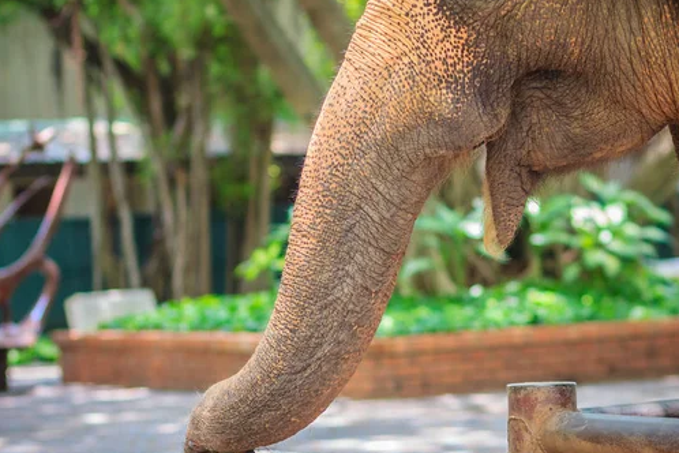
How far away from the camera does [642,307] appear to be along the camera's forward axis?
12.8m

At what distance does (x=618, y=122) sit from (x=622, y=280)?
11.6 metres

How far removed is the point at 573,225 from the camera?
14253mm

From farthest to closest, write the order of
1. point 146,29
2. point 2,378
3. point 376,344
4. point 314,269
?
point 146,29, point 2,378, point 376,344, point 314,269

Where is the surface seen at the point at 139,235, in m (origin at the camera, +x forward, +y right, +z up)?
(23.54, -3.47, -0.15)

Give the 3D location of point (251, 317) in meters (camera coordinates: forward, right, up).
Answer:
(12.61, -0.82, -0.84)

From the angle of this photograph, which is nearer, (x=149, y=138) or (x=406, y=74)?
(x=406, y=74)

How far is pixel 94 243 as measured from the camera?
19.7 meters

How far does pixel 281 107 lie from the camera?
19.8 meters

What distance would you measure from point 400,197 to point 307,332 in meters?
0.32

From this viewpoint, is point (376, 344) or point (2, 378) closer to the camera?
point (376, 344)

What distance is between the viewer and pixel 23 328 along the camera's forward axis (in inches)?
518

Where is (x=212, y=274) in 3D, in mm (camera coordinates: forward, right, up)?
(23429, -2204, -837)

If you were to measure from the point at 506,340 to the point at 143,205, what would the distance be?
13766 mm

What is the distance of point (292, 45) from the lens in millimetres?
13300

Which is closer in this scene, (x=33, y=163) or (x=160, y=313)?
(x=160, y=313)

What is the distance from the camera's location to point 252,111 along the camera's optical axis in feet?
65.9

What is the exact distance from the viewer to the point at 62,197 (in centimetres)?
1400

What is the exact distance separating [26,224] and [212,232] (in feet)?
10.4

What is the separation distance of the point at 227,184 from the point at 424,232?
24.8 feet

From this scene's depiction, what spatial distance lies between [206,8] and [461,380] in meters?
8.65

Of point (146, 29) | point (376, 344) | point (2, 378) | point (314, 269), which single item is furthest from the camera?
point (146, 29)

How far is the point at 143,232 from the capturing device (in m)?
23.5
